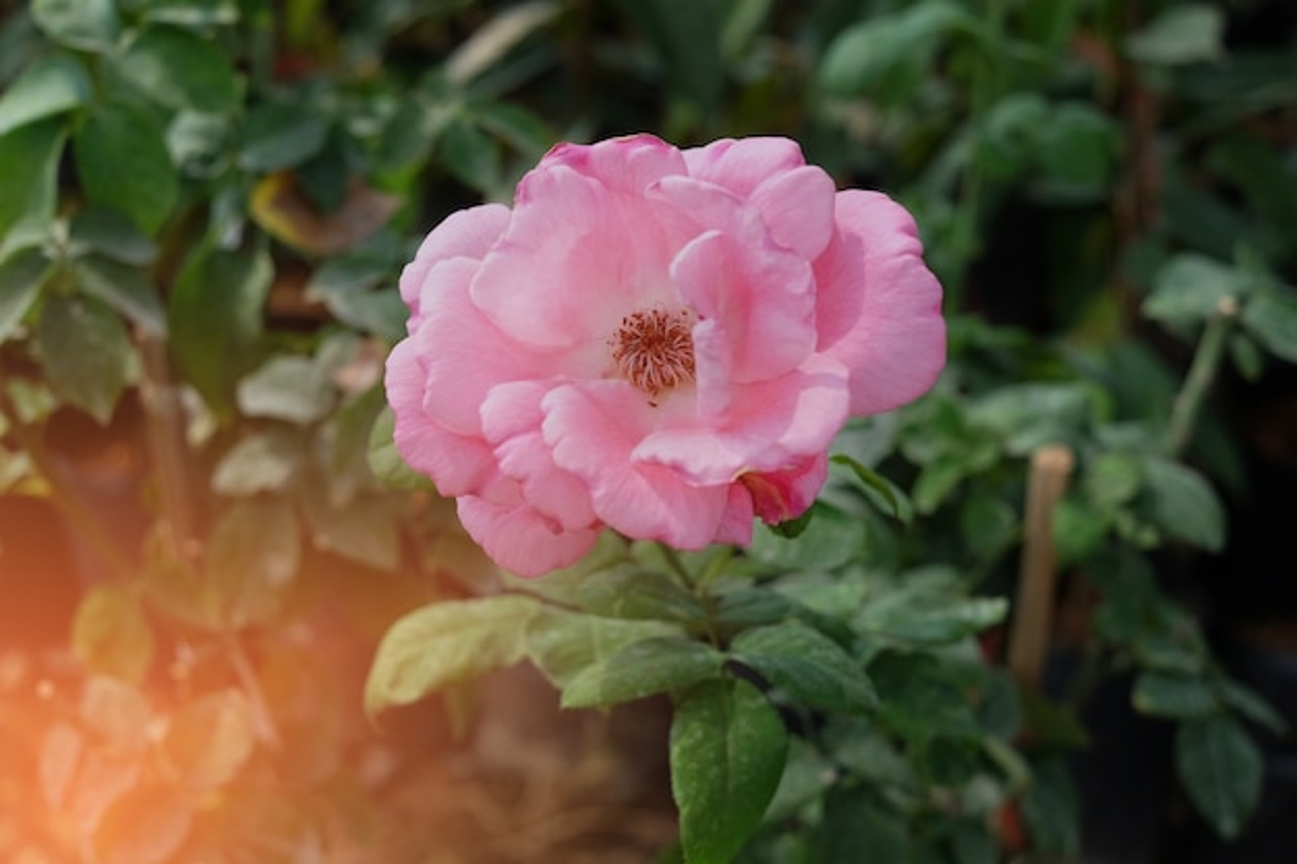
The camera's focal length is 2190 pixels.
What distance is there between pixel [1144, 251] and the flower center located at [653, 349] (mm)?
About 372 millimeters.
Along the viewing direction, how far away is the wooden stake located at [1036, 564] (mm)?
About 534 millimeters.
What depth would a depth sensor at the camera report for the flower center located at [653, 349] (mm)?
About 364 millimeters.
